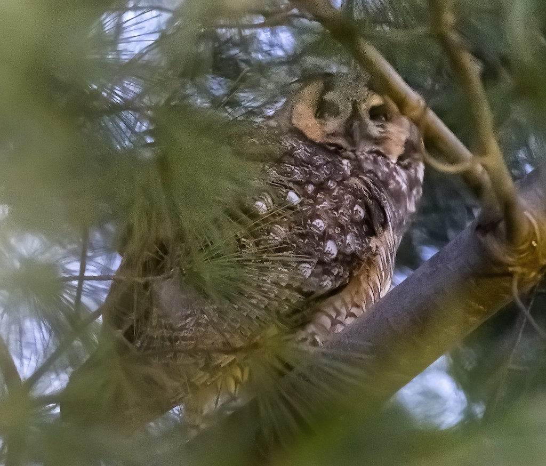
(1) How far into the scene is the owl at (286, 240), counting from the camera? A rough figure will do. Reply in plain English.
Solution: Judging by eye, the owl at (286, 240) is 52 centimeters from the camera.
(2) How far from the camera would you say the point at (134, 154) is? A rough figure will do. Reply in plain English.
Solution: The range from the camera to the point at (134, 154) is 39 centimeters.
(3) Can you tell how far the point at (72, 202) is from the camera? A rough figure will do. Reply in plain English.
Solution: The camera depth at the point at (72, 202) is 38 centimeters.
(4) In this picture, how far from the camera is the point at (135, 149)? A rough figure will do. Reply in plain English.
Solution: In camera coordinates, the point at (135, 149) has a depth of 38 centimeters.
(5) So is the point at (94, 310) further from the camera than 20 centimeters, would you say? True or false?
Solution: True
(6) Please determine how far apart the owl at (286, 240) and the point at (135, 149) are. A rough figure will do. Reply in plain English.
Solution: Straight-line distance, the owl at (286, 240) to the point at (135, 149): 17 centimeters.
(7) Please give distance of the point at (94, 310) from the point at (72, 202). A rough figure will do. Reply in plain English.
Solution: The Euclidean distance from the point at (94, 310) to the point at (72, 202) measures 7 centimeters.
